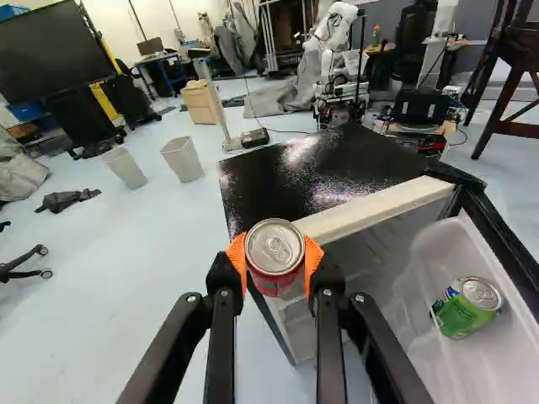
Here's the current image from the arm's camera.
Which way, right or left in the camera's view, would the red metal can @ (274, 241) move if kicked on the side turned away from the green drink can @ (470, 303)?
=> right
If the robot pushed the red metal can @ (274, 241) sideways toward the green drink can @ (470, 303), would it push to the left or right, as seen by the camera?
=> right
